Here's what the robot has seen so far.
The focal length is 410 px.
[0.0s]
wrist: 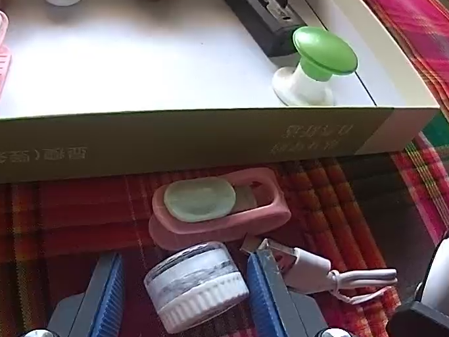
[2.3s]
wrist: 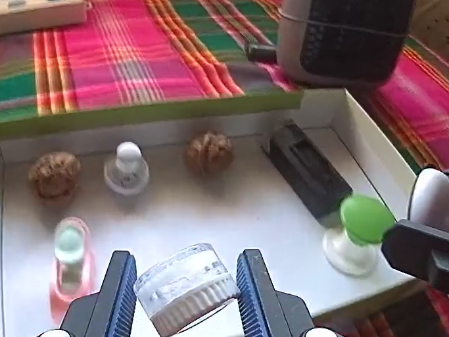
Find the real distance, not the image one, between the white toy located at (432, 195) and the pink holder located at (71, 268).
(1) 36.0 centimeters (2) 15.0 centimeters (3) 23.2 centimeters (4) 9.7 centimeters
2
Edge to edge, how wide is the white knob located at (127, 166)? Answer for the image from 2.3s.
2.4 centimeters
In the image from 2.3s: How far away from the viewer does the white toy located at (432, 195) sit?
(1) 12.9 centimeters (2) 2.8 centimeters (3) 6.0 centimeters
1
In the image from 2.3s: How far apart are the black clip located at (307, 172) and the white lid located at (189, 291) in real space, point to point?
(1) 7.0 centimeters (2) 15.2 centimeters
2
